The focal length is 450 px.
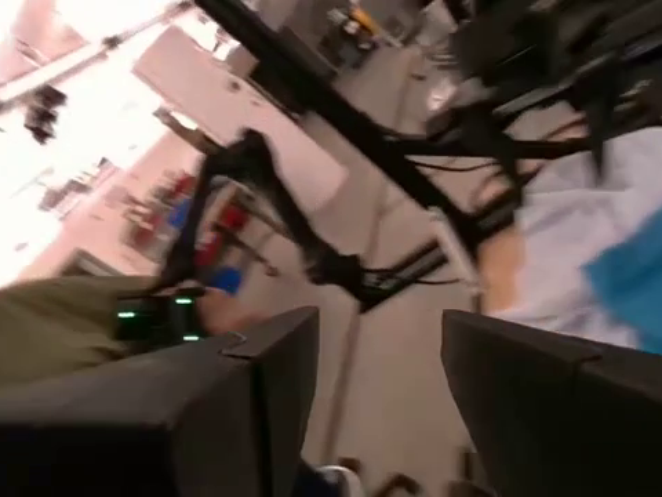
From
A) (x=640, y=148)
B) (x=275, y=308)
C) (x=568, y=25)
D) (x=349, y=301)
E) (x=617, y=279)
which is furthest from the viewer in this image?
(x=275, y=308)

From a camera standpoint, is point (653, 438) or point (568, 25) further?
point (568, 25)

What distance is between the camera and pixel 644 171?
493mm

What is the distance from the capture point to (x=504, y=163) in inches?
14.76

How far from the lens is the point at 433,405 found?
1866 millimetres

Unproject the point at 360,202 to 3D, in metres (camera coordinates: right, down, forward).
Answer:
(0.289, -0.450, 4.360)

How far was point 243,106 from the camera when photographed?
472.0 centimetres

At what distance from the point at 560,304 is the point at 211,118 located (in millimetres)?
4602

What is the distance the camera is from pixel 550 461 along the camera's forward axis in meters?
0.066

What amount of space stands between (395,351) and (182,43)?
150.53 inches

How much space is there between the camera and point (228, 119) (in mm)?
4643

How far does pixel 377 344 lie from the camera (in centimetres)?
252.3

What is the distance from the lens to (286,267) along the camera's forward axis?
4.740 meters

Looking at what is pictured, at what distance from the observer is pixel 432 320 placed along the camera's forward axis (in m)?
2.244

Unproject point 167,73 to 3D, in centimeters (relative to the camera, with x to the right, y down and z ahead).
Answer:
(-160.1, -170.9, 439.2)

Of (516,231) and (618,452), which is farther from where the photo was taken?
(516,231)

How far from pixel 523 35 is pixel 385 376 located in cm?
213.9

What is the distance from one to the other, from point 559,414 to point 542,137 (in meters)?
0.801

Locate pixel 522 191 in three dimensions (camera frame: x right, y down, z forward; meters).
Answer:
(0.162, -0.049, 0.376)

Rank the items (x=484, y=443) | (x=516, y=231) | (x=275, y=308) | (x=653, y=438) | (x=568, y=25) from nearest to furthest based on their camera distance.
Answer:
(x=653, y=438) < (x=484, y=443) < (x=568, y=25) < (x=516, y=231) < (x=275, y=308)

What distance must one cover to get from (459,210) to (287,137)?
432.9cm

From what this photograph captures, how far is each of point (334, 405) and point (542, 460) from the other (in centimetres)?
256.6

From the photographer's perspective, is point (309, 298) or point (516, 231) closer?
point (516, 231)
